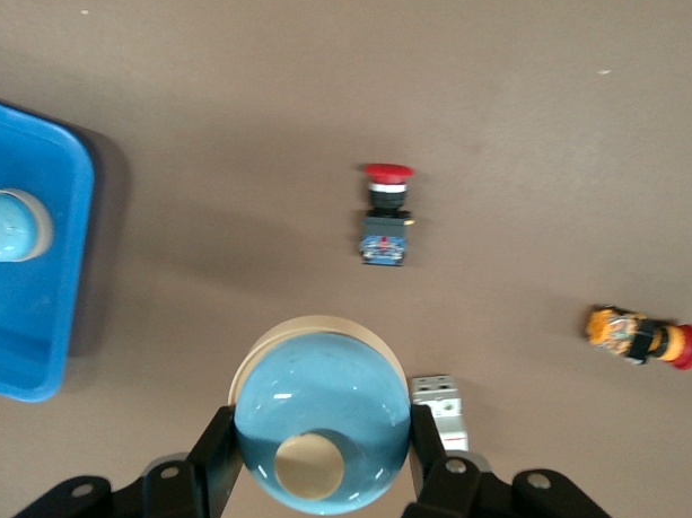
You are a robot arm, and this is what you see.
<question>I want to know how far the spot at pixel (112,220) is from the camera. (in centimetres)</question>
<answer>I'd say 39.1 centimetres.</answer>
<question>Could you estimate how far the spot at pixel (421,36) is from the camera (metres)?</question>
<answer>0.331 metres or so.</answer>
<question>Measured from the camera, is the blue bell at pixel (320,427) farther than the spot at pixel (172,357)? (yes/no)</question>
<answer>No</answer>
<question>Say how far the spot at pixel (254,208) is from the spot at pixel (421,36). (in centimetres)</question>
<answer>The distance is about 19.0 centimetres.</answer>
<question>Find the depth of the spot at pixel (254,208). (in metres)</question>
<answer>Somewhere near 0.376 metres.</answer>
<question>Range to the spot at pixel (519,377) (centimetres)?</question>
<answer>39.4 centimetres from the camera.</answer>
